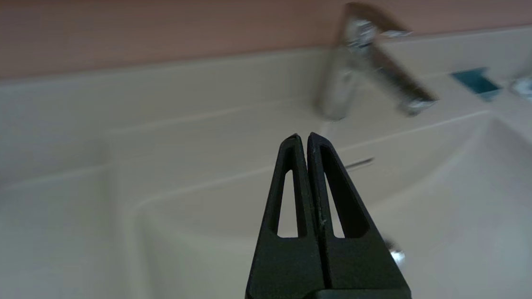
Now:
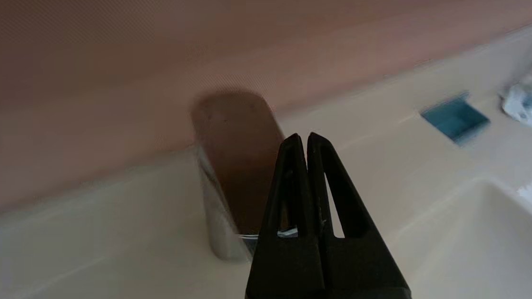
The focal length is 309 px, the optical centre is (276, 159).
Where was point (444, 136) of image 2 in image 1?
[466, 89]
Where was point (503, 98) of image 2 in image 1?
[515, 81]
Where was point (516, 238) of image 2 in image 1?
[511, 155]
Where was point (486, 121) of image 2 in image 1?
[499, 90]
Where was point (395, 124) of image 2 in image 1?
[431, 78]
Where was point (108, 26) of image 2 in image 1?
out of view
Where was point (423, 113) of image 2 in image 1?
[452, 76]
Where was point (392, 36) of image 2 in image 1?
[438, 10]
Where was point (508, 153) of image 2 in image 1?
[514, 115]
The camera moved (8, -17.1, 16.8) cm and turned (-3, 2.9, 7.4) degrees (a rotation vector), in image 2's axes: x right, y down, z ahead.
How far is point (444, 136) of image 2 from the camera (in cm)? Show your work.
Match in image 1: (466, 89)
Lens distortion: small
Corrected for the turn = (466, 89) rotated by (3, -2.9, -7.4) degrees = (436, 51)
Parallax in y = 51 - 136 = -85 px
Pixels from centre = 51 - 159 = -108 px
Depth = (focal length * move down - pixels from centre * move ahead) / parallax = (309 * (-17.1) - (-108) * 16.8) / (-85) = (-5283.9 - (-1814.4)) / (-85) = -3469.5 / (-85) = 40.8 cm
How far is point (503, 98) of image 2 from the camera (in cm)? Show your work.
Match in image 1: (515, 81)
Lens distortion: small
Corrected for the turn = (515, 81) rotated by (3, -2.9, -7.4) degrees = (482, 38)
Parallax in y = 38 - 98 = -60 px
Pixels from centre = 38 - 159 = -121 px
Depth = (focal length * move down - pixels from centre * move ahead) / parallax = (309 * (-17.1) - (-121) * 16.8) / (-60) = (-5283.9 - (-2032.8)) / (-60) = -3251.1 / (-60) = 54.2 cm
